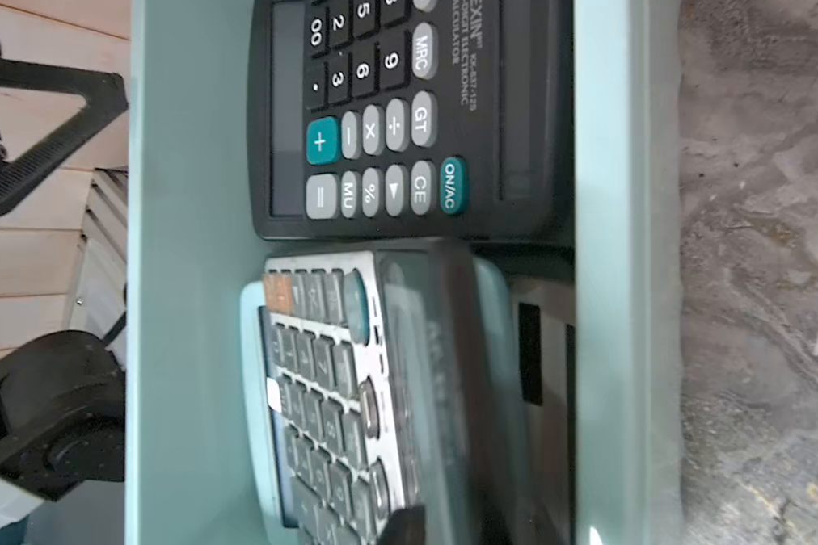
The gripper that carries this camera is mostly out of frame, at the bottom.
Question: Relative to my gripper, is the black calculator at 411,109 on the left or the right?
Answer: Left

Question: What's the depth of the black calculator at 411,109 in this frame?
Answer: 18.9 cm

